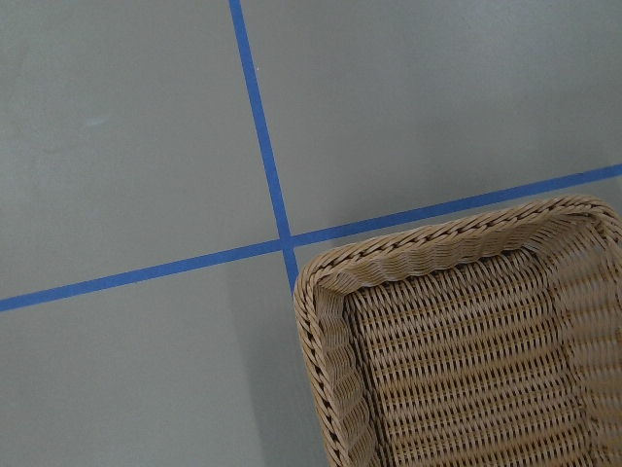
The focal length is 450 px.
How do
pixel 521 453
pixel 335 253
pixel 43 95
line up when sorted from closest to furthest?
pixel 335 253
pixel 521 453
pixel 43 95

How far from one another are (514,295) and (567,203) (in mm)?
89

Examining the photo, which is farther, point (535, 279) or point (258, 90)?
point (258, 90)

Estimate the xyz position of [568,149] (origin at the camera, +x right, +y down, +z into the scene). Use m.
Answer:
(0.229, -0.077, 0.402)

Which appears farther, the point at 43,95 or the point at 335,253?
the point at 43,95

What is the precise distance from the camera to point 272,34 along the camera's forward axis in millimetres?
410

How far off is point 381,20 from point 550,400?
35.9 cm

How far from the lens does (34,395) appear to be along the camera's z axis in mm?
378

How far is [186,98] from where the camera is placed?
404 mm

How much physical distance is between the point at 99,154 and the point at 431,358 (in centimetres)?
33.5

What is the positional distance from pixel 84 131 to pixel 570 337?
45.1cm

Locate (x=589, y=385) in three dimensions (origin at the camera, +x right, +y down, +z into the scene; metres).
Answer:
(0.222, 0.120, 0.359)

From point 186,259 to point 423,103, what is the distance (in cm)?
25.1

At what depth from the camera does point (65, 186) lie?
395 mm

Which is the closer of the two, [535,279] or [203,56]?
[535,279]

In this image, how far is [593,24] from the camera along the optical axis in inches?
16.27

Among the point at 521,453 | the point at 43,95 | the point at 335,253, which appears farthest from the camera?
the point at 43,95

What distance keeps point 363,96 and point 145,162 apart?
0.203m

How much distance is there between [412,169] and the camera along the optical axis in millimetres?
399

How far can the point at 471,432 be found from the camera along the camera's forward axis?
365 millimetres

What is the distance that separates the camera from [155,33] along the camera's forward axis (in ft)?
1.343

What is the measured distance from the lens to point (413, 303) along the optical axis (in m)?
0.377

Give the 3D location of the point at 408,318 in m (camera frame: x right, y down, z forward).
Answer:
(0.082, 0.070, 0.379)
